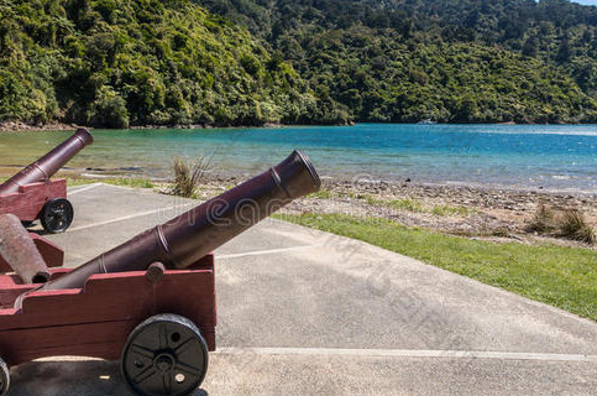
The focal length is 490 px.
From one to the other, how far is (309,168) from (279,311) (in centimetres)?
208

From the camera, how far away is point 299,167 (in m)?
2.97

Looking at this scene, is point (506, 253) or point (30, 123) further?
point (30, 123)

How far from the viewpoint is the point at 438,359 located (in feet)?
12.1

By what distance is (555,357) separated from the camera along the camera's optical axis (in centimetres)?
376

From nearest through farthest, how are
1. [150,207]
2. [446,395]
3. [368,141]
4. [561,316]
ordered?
1. [446,395]
2. [561,316]
3. [150,207]
4. [368,141]

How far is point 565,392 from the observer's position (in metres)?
3.24

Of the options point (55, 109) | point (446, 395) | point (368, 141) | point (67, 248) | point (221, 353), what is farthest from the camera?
point (55, 109)

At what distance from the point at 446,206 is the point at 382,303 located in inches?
481

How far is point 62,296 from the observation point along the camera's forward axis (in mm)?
2940

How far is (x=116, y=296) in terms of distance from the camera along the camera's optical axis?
9.79 ft

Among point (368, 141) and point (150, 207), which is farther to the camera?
point (368, 141)

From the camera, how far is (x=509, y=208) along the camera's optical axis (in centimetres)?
1643

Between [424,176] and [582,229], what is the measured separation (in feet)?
55.6

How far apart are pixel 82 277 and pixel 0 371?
26.5 inches

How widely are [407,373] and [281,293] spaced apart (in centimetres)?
187

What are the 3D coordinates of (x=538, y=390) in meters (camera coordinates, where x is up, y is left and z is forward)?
(-1.30, -1.62, 3.26)

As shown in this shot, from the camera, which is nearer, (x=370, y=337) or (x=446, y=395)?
(x=446, y=395)

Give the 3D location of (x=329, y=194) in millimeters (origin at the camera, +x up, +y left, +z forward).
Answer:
(109, -1098, 17163)

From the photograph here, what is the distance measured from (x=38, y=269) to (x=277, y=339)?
1977 mm

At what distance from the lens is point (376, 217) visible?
12.2 m

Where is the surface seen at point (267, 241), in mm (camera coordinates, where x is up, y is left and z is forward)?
(-642, 450, 7097)

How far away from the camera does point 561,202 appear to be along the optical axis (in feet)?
61.6
